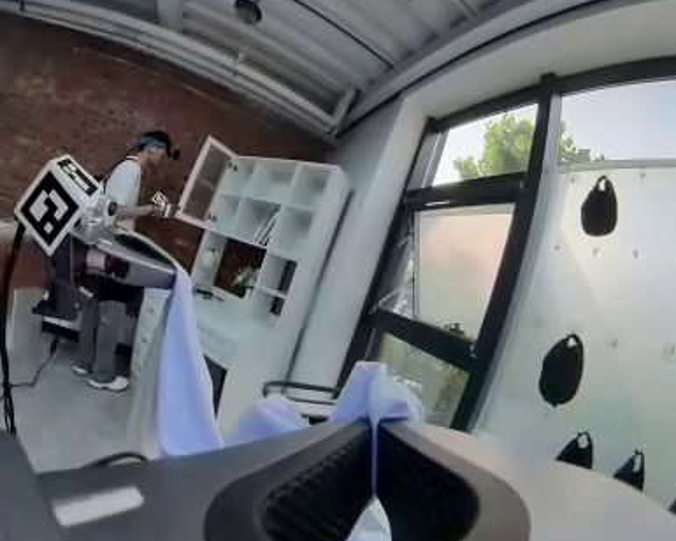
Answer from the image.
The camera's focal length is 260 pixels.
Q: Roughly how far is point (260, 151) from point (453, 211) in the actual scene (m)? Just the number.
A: 1.85
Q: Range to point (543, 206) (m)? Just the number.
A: 0.90
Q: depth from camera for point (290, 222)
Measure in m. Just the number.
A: 1.79
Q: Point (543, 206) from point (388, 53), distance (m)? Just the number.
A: 1.61
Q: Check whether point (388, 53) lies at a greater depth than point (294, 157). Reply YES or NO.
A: NO
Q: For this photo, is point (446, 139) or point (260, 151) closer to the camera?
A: point (446, 139)
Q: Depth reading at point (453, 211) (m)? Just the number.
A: 1.45
